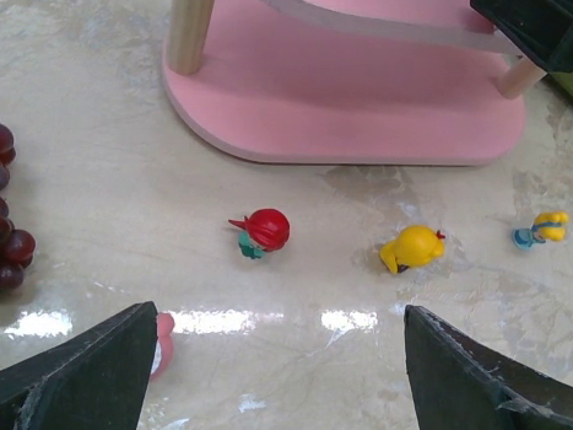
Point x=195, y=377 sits 13.9 inches from the camera.
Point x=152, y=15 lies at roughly 18.3 inches from the camera.
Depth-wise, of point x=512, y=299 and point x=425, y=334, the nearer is point x=425, y=334.
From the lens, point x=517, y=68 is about 20.0 inches away.
